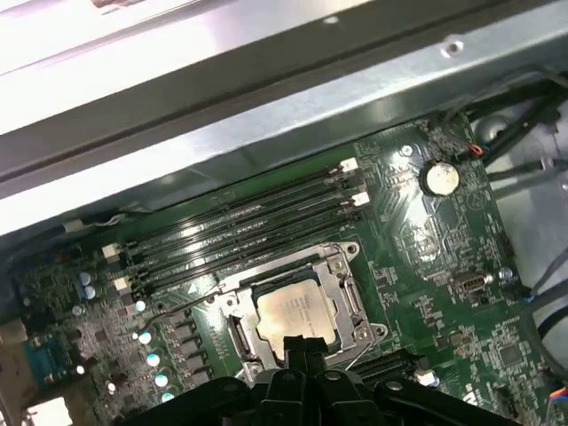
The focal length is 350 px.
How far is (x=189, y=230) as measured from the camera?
223mm

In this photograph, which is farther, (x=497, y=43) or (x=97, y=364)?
(x=97, y=364)

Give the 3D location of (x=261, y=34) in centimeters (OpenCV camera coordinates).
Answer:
(-1.6, -12.8, 24.3)

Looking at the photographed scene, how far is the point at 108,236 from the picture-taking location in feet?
0.735

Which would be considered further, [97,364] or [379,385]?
[97,364]

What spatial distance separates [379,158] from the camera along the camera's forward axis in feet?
0.732

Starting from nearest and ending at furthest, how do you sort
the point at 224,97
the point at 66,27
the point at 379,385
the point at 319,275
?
1. the point at 224,97
2. the point at 379,385
3. the point at 319,275
4. the point at 66,27

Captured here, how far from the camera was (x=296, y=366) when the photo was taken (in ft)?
0.435

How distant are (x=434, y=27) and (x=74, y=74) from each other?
25.5 cm

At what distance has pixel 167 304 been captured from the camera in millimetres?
227

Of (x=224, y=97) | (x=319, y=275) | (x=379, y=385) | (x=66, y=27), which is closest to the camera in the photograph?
(x=224, y=97)

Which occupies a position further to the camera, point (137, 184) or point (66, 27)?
point (66, 27)

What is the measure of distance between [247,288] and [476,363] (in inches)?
6.25

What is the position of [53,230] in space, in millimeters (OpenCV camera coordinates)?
(-114, 6, 172)

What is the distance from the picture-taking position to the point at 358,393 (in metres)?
0.102

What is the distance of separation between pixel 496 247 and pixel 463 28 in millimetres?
194

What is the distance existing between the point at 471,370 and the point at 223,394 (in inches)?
7.70

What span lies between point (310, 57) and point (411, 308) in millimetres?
197

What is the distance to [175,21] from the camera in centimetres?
24.3

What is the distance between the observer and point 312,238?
0.224 meters

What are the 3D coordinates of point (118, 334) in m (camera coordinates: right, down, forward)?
(-0.108, 0.076, 0.227)

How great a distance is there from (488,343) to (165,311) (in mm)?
212

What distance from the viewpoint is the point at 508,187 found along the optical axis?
24.0 centimetres
